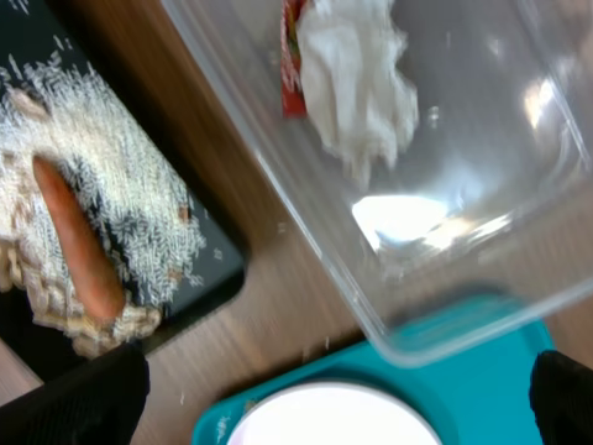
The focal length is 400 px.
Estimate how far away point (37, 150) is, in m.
0.284
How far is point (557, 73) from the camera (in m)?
0.263
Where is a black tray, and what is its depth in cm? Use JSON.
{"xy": [3, 26], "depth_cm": 26.9}
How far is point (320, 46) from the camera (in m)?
0.223
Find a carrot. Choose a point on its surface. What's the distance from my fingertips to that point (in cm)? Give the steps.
Where the fingertips would meet: at (337, 366), depth ≈ 9.5 cm
Carrot: at (94, 277), depth ≈ 28.7 cm
Forward = object depth − fingertip depth = 28.7 − 9.5 = 19.2 cm
Right of the fingertips ≈ -17.6 cm
Down from the fingertips ≈ 0.5 cm
Distance = √(forward² + right² + down²) = √(19.2² + (-17.6)² + 0.5²) = 26.1 cm
